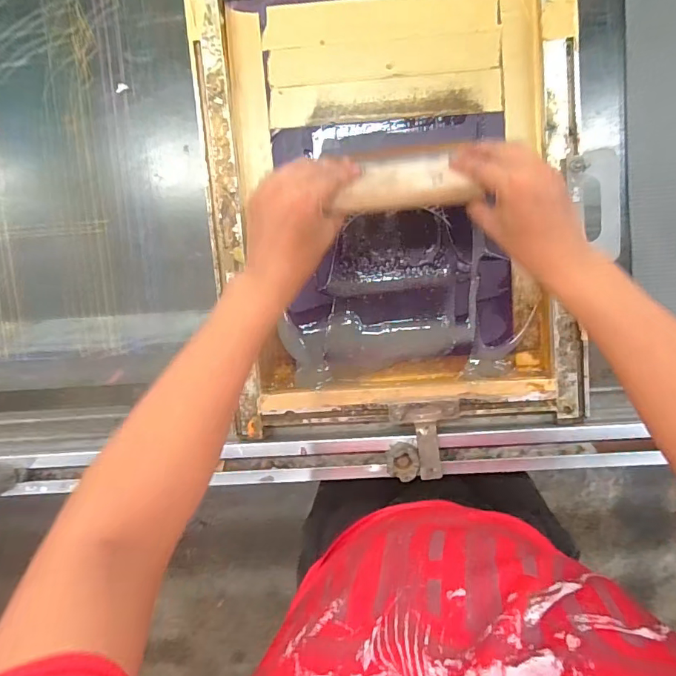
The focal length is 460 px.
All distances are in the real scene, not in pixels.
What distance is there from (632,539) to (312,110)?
1.410 metres

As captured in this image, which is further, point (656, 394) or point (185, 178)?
point (185, 178)

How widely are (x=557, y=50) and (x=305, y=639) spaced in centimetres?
56.9

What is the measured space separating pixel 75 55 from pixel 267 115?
0.229 metres

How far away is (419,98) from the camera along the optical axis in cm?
49.7

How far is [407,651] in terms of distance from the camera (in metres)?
0.259

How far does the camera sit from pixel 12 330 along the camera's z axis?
2.032 feet

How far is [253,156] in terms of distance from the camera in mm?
534

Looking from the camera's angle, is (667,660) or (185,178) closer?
(667,660)

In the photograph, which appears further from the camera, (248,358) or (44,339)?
(44,339)

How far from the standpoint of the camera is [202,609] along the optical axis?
1518mm

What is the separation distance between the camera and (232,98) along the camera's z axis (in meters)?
0.520

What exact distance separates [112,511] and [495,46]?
56.1 cm

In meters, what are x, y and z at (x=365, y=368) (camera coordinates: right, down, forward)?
(0.035, 0.036, 0.559)

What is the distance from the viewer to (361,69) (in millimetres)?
501

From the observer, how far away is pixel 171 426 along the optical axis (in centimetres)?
34.4

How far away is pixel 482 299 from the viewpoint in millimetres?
524

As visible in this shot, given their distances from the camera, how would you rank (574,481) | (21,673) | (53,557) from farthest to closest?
(574,481), (53,557), (21,673)

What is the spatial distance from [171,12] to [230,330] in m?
0.409

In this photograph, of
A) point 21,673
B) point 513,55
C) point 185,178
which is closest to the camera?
point 21,673

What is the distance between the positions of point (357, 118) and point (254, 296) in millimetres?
267

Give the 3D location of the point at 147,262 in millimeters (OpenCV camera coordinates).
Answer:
(-228, -95, 577)

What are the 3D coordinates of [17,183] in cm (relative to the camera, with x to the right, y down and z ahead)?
(-38.1, -18.8, 58.0)
